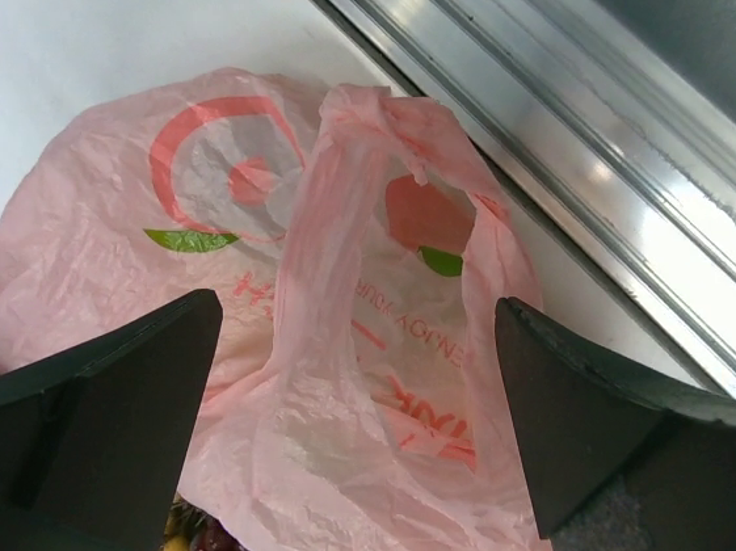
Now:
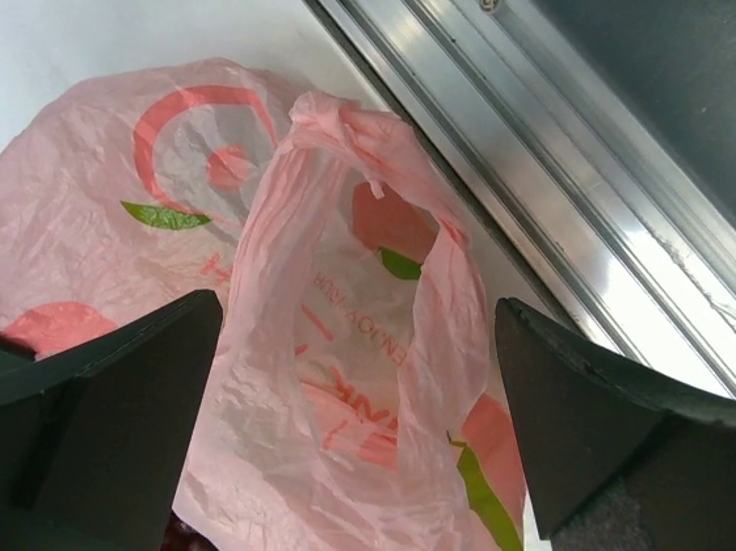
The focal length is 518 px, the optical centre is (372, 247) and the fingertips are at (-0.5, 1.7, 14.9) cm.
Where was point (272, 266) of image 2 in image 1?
[321, 269]
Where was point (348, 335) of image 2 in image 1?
[401, 341]
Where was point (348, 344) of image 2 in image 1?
[402, 351]
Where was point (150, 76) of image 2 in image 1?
[158, 95]
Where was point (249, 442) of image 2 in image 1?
[321, 456]
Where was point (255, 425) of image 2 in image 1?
[323, 438]
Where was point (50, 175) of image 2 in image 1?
[68, 210]
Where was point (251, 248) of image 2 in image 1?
[296, 255]
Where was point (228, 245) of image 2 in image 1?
[260, 262]
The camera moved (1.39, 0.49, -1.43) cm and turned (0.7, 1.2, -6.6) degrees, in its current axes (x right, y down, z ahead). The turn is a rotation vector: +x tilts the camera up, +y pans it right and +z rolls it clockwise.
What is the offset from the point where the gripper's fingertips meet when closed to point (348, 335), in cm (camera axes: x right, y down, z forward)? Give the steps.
Same point in image 1: (401, 341)
Lens distortion: small
Corrected for the turn = (401, 341) rotated by (-0.7, -1.2, 6.6) degrees = (379, 350)
Parallax in x = 379 - 348 = 31 px
Pixels from centre = 379 - 372 = 7 px
Depth = (focal length × move right - pixels from centre × move ahead) / parallax = (518 × 1.39 - 7 × (-1.43)) / 31 = (720.02 - (-10.01)) / 31 = 730.03 / 31 = 23.5 cm
Right of the camera = (x - centre x) × depth / focal length = (348 - 372) × 23.5 / 518 = -1.1 cm
Down from the camera = (y - centre y) × depth / focal length = (335 - 247) × 23.5 / 518 = 4.0 cm
Offset = (right, down, depth) - fingertips = (-1.1, 4.0, 23.5) - (-0.5, 1.7, 14.9) = (-0.6, 2.3, 8.6) cm
If I closed now, would that point be between the fingertips? no
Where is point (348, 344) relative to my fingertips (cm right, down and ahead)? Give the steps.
Same point in image 1: (402, 351)
Lens distortion: small
Corrected for the turn = (402, 351) rotated by (-0.7, -1.2, 6.6) degrees = (379, 360)
Parallax in x = 379 - 348 = 31 px
Pixels from centre = 379 - 372 = 7 px
Depth = (focal length × move right - pixels from centre × move ahead) / parallax = (518 × 1.39 - 7 × (-1.43)) / 31 = (720.02 - (-10.01)) / 31 = 730.03 / 31 = 23.5 cm
Right of the camera = (x - centre x) × depth / focal length = (348 - 372) × 23.5 / 518 = -1.1 cm
Down from the camera = (y - centre y) × depth / focal length = (344 - 247) × 23.5 / 518 = 4.4 cm
Offset = (right, down, depth) - fingertips = (-1.1, 4.4, 23.5) - (-0.5, 1.7, 14.9) = (-0.6, 2.7, 8.6) cm
If I closed now, would that point be between the fingertips? no
